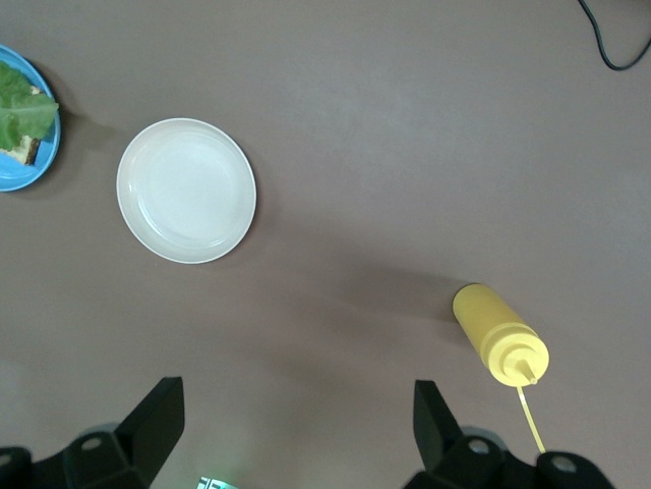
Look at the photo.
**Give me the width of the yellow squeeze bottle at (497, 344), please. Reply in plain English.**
Side to side, the width of the yellow squeeze bottle at (497, 344) is about 6.3cm.

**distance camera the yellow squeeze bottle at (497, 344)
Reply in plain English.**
The range from the camera to the yellow squeeze bottle at (497, 344) is 40.2cm.

